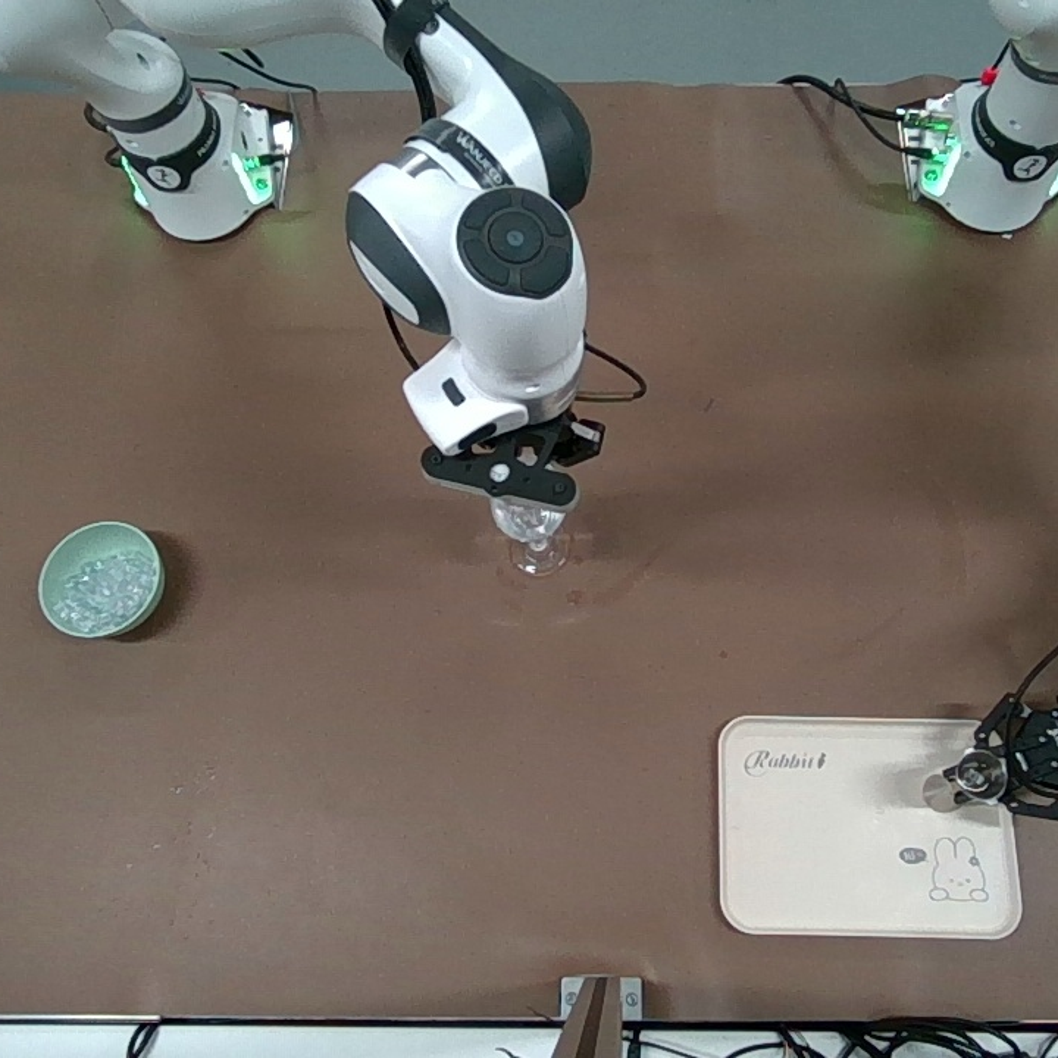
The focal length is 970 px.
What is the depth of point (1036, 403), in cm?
119.0
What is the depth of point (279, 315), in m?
1.255
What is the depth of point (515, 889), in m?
1.003
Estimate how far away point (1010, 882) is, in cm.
98.5
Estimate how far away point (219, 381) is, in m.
1.227
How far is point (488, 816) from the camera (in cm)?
102.9
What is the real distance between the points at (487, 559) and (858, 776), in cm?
47.7
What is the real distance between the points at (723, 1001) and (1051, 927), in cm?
34.1
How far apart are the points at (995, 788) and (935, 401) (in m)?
0.485
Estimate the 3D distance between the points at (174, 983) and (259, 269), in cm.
85.9
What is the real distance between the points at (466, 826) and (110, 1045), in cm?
40.3
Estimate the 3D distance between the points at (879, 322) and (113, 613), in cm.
98.0
